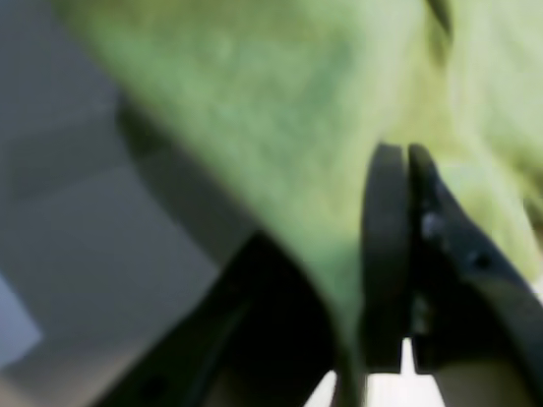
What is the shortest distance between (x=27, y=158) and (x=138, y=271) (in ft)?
0.12

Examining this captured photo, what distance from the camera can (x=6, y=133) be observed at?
5.37 inches

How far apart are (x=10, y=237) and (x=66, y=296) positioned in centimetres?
1.8

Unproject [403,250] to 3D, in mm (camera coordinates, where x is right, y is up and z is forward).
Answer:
(23, -8, 92)

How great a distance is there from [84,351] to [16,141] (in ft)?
0.17

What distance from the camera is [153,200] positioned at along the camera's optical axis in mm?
148

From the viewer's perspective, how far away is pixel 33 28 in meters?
0.14

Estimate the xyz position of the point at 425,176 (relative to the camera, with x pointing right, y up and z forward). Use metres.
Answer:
(0.030, 0.005, 0.101)

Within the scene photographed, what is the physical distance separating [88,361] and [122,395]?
0.08m

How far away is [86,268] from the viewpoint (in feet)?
0.46

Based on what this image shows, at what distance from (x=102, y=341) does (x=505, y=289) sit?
10.1cm

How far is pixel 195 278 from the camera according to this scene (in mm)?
150

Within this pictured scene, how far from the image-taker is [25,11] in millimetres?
141

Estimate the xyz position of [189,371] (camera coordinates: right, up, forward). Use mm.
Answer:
(-10, -20, 68)

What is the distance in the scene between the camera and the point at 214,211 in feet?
0.51

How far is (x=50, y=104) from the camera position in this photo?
0.14 m

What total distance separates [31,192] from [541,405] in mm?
120

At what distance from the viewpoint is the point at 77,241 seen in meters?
0.14
